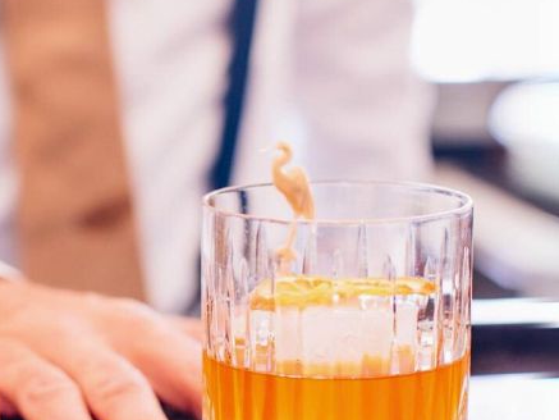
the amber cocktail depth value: 0.598 metres.
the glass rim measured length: 0.084 metres.
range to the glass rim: 0.588 metres.
